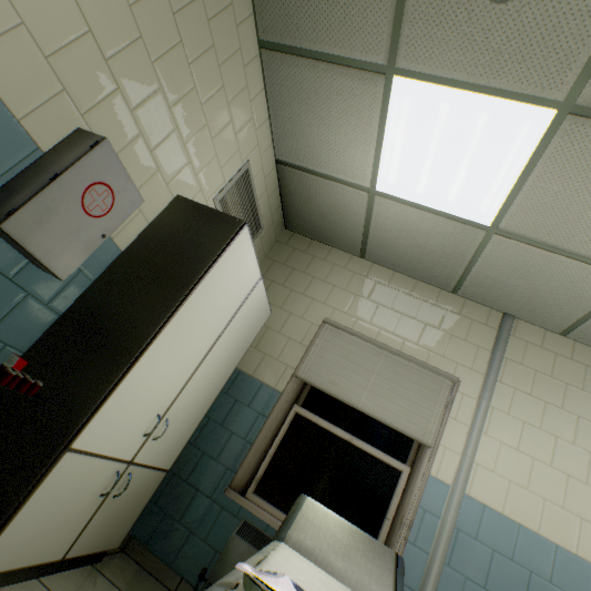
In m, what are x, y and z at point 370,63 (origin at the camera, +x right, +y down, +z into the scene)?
(0.48, -1.48, 2.24)

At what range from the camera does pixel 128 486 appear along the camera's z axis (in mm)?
2126

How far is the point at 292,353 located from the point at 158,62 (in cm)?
248

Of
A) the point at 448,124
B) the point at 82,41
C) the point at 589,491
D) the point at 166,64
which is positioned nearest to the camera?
the point at 82,41

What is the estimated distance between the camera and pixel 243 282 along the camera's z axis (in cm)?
249

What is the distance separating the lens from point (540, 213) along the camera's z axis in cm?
246

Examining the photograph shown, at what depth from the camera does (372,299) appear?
366cm

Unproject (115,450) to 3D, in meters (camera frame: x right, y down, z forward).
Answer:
(-0.97, 0.84, 1.94)

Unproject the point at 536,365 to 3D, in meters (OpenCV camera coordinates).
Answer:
(2.18, 0.63, 3.21)

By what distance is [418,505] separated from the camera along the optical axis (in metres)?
2.72

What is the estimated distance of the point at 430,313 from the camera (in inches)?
139

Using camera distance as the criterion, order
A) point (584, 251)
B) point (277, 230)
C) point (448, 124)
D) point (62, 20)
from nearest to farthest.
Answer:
point (62, 20) < point (448, 124) < point (584, 251) < point (277, 230)

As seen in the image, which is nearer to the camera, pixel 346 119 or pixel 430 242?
pixel 346 119

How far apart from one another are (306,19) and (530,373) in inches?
131

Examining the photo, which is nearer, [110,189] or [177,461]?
[110,189]

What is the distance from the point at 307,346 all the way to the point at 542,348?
2177 millimetres

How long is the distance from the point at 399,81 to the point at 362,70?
0.85 ft

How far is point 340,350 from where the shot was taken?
3.37 metres

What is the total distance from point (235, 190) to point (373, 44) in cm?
144

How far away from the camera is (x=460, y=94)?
211 centimetres

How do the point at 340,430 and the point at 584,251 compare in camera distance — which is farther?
the point at 340,430

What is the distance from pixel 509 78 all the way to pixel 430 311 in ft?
6.96

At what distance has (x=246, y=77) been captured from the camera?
8.40 feet
